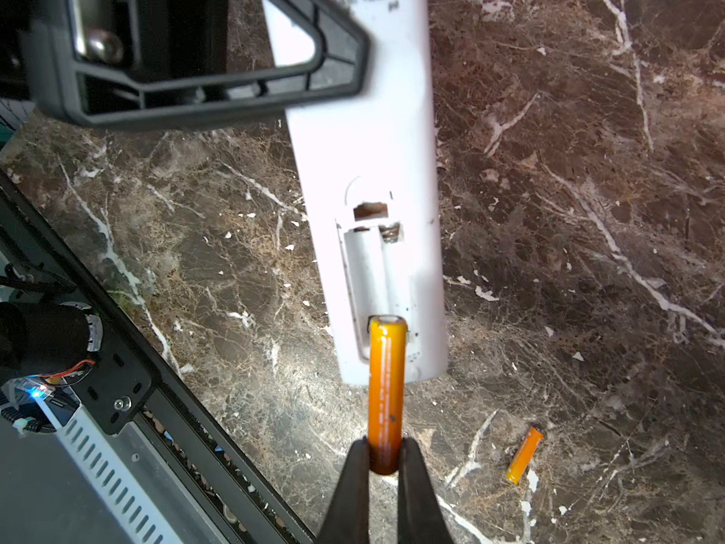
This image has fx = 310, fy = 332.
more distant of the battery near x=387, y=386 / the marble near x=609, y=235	the marble
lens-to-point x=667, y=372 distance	22 cm
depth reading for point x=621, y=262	24 cm
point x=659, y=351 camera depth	22 cm
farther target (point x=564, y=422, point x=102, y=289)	point x=102, y=289
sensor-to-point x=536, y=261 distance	25 cm
